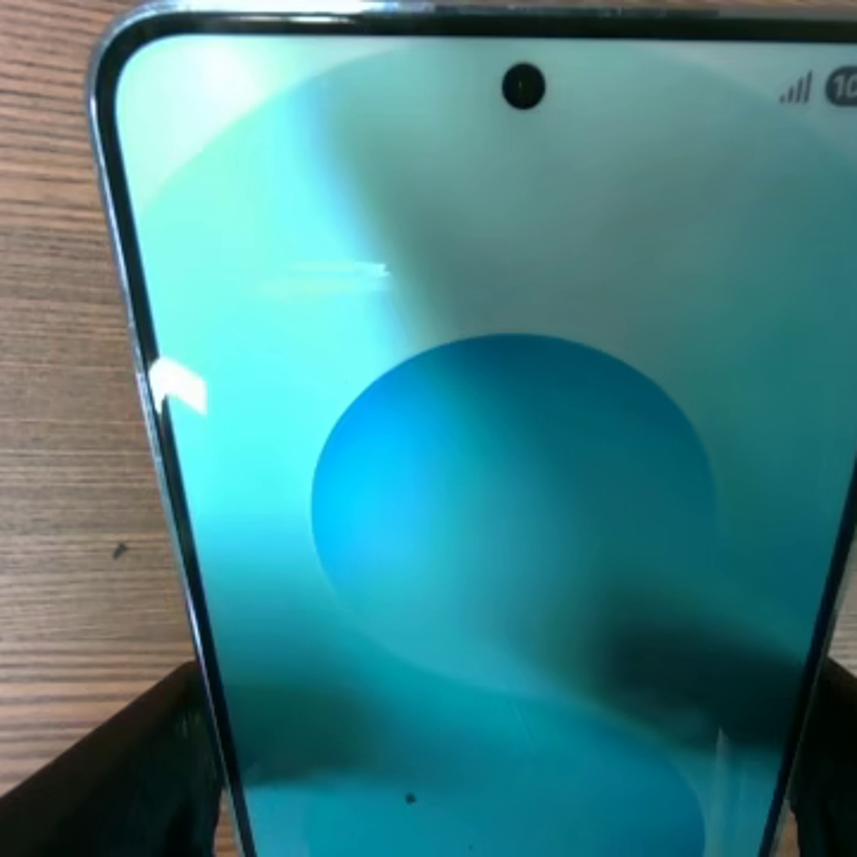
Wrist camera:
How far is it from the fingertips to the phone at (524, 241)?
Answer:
Estimated at 57 millimetres.
